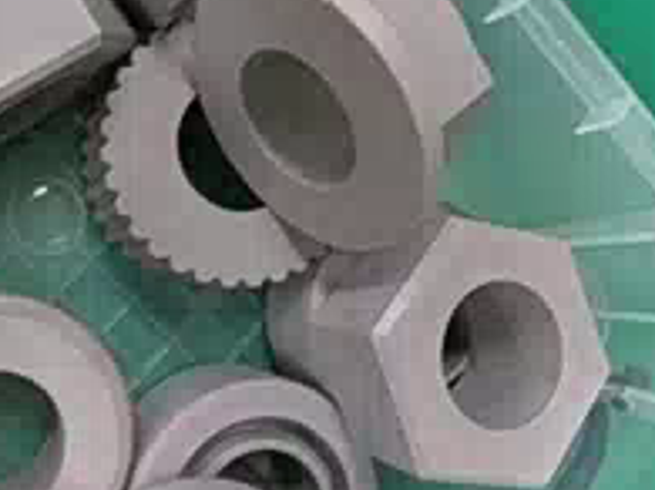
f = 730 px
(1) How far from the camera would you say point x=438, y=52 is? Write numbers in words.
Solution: Two hundred eighteen millimetres
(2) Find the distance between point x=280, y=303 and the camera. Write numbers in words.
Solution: Three hundred twelve millimetres
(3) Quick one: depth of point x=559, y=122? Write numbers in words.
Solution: Two hundred fifty-two millimetres
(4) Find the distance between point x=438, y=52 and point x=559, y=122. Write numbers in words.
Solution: Fifty-seven millimetres
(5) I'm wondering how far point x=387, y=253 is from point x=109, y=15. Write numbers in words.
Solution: One hundred twenty-nine millimetres
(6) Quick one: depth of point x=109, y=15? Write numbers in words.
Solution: Two hundred thirty-one millimetres
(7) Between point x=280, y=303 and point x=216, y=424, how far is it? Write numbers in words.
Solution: Sixty-six millimetres
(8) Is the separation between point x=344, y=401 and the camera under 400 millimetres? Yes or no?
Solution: Yes
